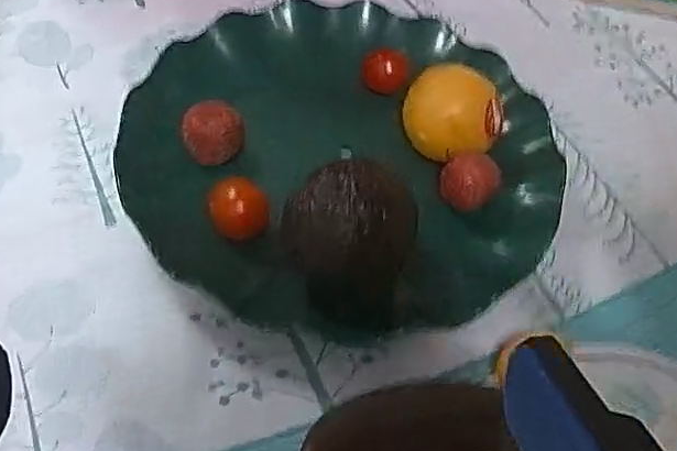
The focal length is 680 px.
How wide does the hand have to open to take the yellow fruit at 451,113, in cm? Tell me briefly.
5.4 centimeters, roughly.
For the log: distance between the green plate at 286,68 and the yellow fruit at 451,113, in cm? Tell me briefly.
About 11.9 centimeters, straight-line.
